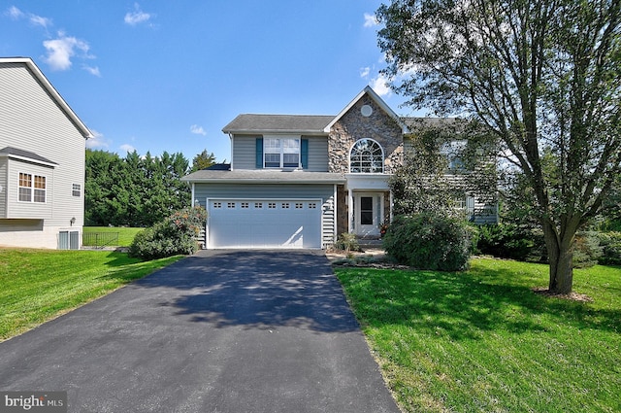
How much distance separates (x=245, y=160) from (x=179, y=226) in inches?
181

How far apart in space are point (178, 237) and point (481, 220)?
14.7 m

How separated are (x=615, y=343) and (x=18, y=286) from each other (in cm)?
1508

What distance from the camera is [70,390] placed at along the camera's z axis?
3.14 m

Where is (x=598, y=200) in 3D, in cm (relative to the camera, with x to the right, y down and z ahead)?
(615, -12, 621)

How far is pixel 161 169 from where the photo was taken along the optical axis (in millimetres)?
35938

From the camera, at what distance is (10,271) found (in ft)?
35.7

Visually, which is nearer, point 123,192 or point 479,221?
point 479,221

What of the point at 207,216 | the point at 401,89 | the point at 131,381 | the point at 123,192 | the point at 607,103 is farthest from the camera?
the point at 123,192

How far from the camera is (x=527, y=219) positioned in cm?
1103

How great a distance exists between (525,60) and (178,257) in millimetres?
12042

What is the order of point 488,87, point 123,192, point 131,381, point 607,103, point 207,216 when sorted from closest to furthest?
point 131,381
point 607,103
point 488,87
point 207,216
point 123,192

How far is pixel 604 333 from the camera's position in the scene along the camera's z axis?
4852 mm

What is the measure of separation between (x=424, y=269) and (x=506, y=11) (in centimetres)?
698

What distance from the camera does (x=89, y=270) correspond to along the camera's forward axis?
10.4 m

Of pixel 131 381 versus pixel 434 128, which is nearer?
pixel 131 381

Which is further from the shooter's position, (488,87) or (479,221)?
(479,221)

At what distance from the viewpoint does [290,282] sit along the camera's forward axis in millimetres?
7535

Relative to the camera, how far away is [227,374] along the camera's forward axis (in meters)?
3.46

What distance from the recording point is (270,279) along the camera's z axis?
785cm

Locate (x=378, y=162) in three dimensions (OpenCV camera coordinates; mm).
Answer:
(3472, -2216, 14750)

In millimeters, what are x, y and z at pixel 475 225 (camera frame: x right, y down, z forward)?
(7734, 907, 13586)

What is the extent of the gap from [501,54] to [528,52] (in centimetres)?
59
